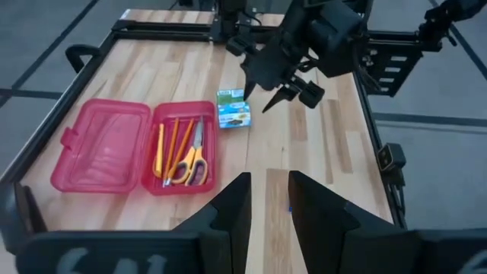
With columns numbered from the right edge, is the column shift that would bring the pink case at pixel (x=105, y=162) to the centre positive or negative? negative
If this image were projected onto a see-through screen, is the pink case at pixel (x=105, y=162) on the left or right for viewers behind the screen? right
